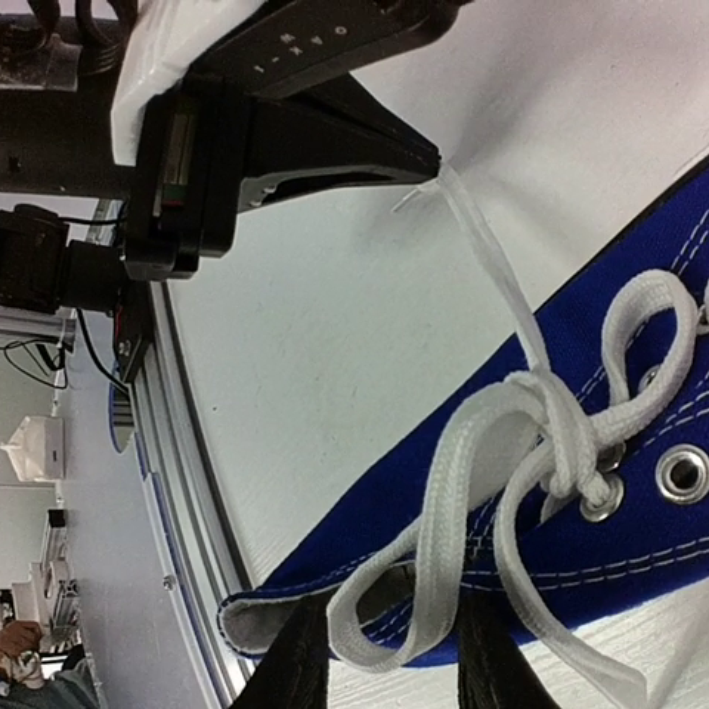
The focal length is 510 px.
how far the knot at (560, 458) from gripper fingers
Round it. Use a full sentence.
Distance from the claw tips to the knot at (560, 458) is estimated at 4 cm.
